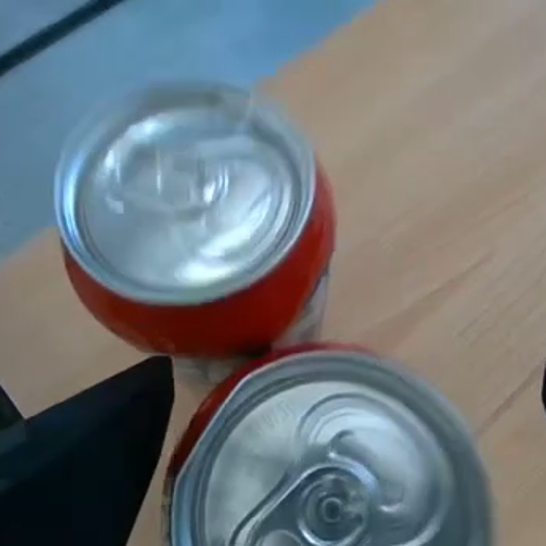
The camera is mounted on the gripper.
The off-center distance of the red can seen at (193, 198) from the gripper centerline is 0.033m left.
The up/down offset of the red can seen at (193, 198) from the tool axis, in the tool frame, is 0.037m up.
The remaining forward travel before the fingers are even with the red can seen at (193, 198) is 0.009m.
